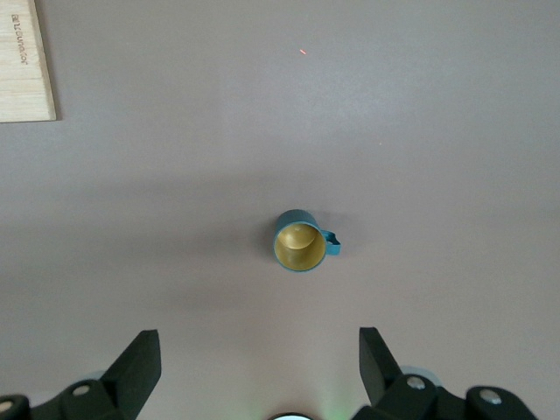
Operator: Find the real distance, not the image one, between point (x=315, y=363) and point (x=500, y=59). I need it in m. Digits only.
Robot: 0.623
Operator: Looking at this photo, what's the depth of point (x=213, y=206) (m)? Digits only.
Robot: 0.594
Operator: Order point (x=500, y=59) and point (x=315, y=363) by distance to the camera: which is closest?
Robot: point (x=500, y=59)
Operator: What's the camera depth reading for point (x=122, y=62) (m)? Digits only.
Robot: 0.539
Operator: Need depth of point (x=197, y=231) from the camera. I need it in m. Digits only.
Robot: 0.605
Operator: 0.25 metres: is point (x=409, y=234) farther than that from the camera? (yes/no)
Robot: yes
